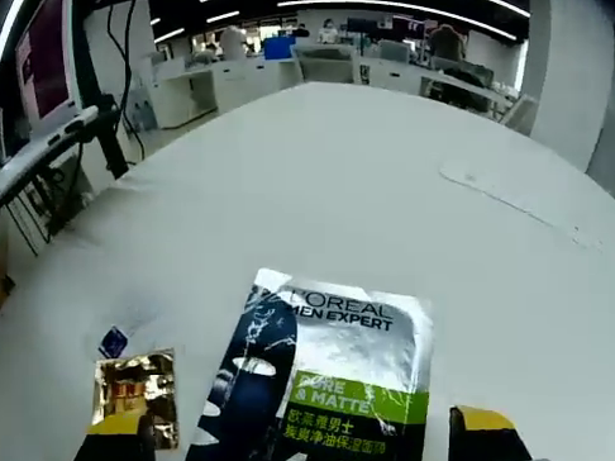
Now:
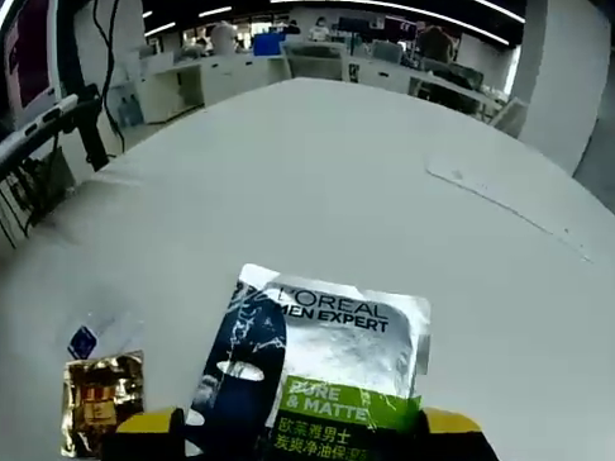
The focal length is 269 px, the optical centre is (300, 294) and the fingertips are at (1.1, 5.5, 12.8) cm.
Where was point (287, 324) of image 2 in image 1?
[298, 324]
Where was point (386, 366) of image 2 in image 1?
[390, 362]
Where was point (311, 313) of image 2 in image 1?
[321, 313]
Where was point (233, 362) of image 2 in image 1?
[248, 359]
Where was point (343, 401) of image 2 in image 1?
[347, 394]
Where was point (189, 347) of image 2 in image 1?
[208, 345]
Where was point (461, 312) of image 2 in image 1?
[463, 311]
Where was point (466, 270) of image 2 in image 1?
[471, 270]
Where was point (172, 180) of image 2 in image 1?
[193, 188]
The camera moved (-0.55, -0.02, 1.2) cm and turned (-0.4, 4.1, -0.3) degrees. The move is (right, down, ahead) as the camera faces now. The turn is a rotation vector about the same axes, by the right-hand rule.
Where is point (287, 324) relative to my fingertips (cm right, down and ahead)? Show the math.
In image 1: (298, 324)
Lens distortion: small
Without the rotation = (298, 324) rotated by (0.4, -4.1, 0.3) degrees = (279, 322)
Shift in x = 279 - 287 = -8 px, too small to triangulate
Estimated depth ≈ 14.7 cm
Right of the camera = (x - centre x) · depth / focal length = (287 - 300) · 14.7 / 269 = -0.7 cm
Down from the camera = (y - centre y) · depth / focal length = (324 - 294) · 14.7 / 269 = 1.6 cm
Offset = (right, down, depth) - fingertips = (-0.7, 1.6, 14.7) - (1.1, 5.5, 12.8) = (-1.8, -3.9, 1.9) cm
Between the fingers? no
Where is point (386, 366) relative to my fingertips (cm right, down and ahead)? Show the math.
In image 1: (390, 362)
Lens distortion: small
Without the rotation = (390, 362) rotated by (0.4, -4.1, 0.3) degrees = (369, 359)
Shift in x = 369 - 386 = -17 px
Pixels from centre = 369 - 300 = 69 px
Depth = (focal length · move right - pixels from centre · move ahead) / shift = (269 · (-0.55) - 69 · 1.2) / (-17) = (-147.95 - 82.8) / (-17) = -230.75 / (-17) = 13.6 cm
Right of the camera ≈ 4.7 cm
Down from the camera ≈ 3.9 cm
Offset = (right, down, depth) - fingertips = (4.7, 3.9, 13.6) - (1.1, 5.5, 12.8) = (3.6, -1.6, 0.8) cm
Between the fingers? maybe
